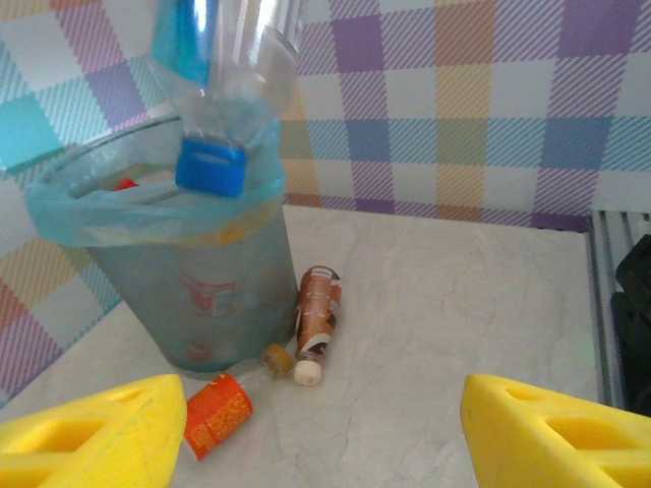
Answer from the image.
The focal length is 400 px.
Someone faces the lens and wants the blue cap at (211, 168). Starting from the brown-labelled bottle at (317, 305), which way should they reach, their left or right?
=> right
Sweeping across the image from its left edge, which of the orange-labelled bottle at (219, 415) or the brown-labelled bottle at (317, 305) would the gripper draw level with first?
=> the orange-labelled bottle
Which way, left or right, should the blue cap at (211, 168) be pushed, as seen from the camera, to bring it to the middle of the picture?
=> right
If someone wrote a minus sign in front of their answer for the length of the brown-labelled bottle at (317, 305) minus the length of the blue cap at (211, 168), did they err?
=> yes
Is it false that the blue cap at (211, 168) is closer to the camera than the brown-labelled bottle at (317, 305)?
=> no
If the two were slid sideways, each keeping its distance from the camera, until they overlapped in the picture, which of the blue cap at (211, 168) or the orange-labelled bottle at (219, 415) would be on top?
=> the blue cap
